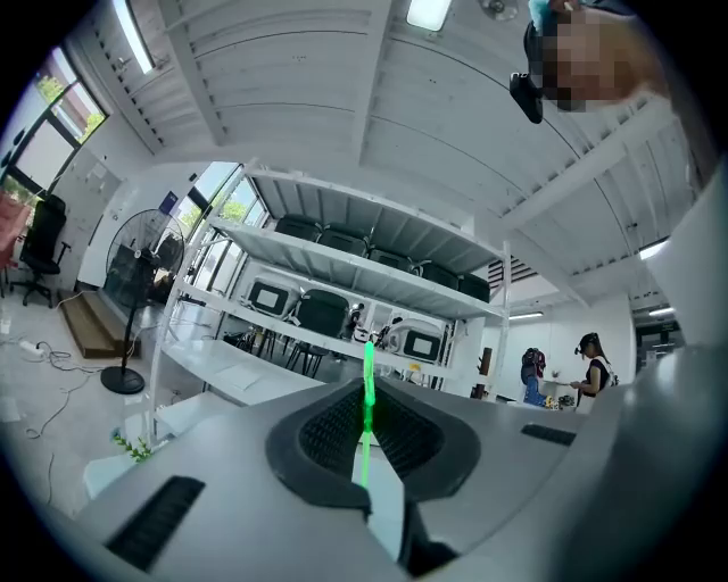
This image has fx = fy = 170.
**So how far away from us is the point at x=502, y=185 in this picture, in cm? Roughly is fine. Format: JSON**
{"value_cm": 142}

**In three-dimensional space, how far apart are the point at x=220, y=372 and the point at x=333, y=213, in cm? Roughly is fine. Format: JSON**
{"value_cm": 128}

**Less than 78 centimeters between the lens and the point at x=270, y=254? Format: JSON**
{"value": false}

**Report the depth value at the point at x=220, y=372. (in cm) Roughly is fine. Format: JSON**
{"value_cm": 70}

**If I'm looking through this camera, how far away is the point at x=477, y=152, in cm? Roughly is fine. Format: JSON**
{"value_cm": 122}

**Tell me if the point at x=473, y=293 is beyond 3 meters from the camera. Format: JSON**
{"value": false}

